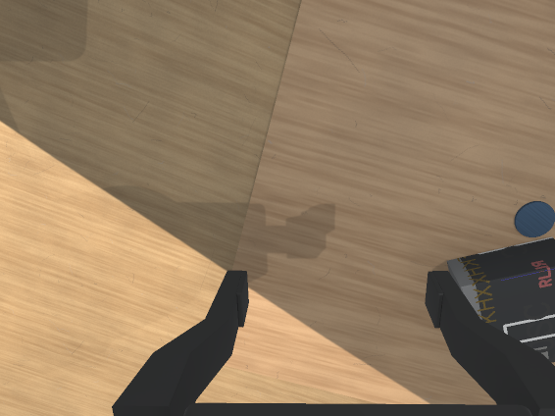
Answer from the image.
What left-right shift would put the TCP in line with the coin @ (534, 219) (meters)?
Close to 0.126 meters right.
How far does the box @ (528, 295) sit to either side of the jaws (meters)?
It comes to 0.115 meters right.
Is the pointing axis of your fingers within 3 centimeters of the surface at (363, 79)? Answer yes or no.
no
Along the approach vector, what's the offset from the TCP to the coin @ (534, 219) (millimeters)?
Approximately 99 millimeters.
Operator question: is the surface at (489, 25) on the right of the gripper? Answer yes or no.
yes
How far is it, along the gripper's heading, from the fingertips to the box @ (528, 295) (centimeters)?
7.0 centimeters.
